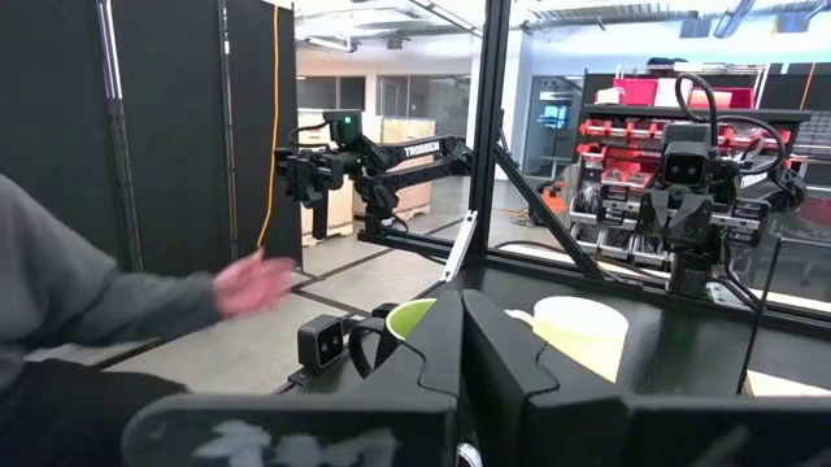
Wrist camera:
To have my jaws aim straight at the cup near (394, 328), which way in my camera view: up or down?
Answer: down
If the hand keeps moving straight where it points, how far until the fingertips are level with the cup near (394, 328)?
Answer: 7.6 inches
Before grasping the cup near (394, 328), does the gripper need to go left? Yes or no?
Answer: yes
